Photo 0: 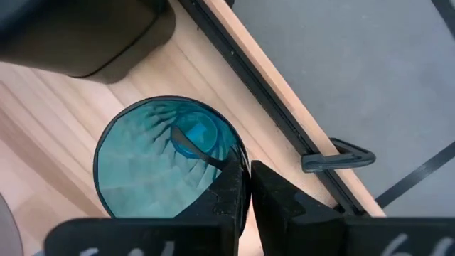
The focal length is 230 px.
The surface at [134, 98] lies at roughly 0.290 m from the camera.
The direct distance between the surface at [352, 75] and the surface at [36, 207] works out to 1.308 m.
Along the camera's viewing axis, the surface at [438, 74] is 1.181 m out.
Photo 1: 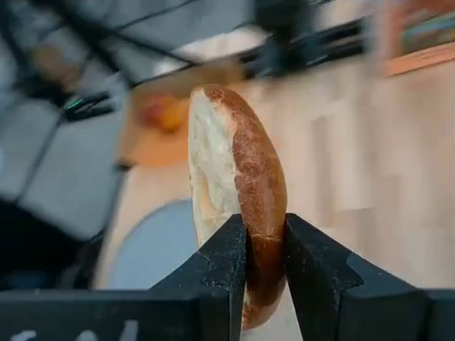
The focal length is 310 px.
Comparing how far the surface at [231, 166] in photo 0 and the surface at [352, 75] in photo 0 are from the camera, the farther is the surface at [352, 75] in photo 0.
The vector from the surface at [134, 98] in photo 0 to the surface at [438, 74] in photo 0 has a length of 1.535 m.
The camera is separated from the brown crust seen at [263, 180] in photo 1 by 0.097 m.
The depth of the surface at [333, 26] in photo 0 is 1.133 m.
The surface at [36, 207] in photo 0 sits 0.301 m from the camera.
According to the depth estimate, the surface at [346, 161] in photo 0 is 0.262 m from the camera.
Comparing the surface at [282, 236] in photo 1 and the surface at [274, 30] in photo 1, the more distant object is the surface at [274, 30] in photo 1.
